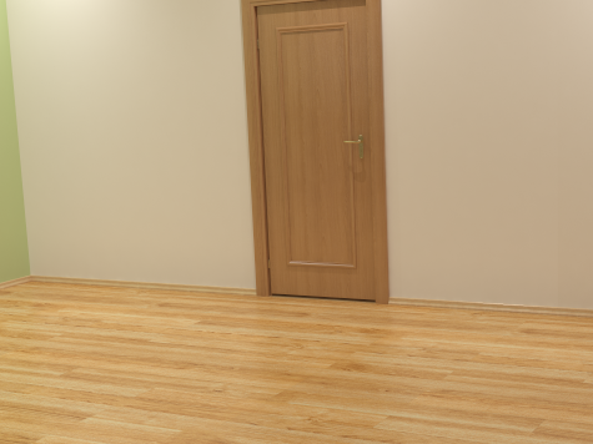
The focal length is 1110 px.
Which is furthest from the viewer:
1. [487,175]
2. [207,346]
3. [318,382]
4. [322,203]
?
[322,203]

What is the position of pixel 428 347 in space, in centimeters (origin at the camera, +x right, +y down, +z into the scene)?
(74, 71, 625)

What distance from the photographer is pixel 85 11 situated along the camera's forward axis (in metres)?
8.35

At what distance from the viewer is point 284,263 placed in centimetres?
783

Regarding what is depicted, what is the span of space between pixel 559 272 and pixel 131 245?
328 cm

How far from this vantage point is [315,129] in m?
7.57

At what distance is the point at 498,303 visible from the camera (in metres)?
7.09

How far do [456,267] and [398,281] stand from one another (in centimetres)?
42

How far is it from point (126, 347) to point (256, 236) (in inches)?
64.5

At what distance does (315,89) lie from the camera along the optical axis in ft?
24.7

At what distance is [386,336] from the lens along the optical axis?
656 cm

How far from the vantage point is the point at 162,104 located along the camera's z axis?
8.13m

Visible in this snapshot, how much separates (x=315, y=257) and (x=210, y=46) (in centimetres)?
166

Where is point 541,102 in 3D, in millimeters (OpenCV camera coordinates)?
(1473, -715, 6802)

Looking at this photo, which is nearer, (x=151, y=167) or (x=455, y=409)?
(x=455, y=409)

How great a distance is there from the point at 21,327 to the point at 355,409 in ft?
9.75

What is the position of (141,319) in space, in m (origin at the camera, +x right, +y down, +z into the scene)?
(-1.03, 0.65, 7.31)

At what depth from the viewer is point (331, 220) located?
24.9ft

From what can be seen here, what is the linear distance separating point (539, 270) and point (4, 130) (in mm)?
4326

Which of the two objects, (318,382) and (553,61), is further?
(553,61)

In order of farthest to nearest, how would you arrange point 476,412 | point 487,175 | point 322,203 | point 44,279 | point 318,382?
point 44,279 → point 322,203 → point 487,175 → point 318,382 → point 476,412

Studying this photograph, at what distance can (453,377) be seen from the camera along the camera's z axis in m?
5.62

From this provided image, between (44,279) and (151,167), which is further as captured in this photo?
(44,279)
